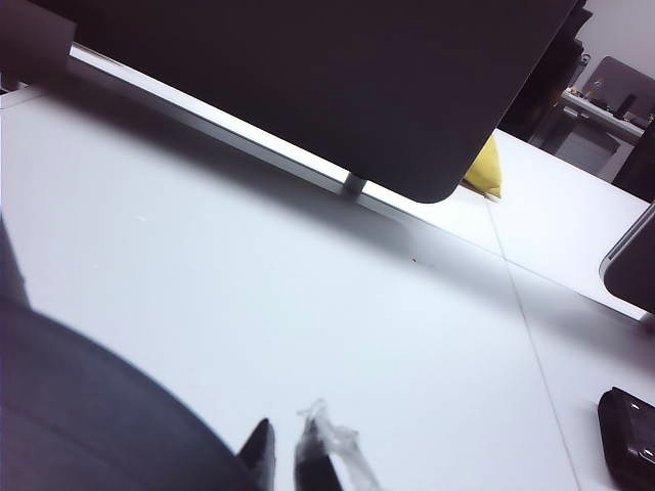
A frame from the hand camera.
The surface at (398, 339) lies at roughly 358 millimetres from the camera.
Looking through the camera, the surface at (541, 385) is about 382 millimetres away.
Between the surface at (529, 253) and the surface at (484, 399), the one closer to the camera is the surface at (484, 399).
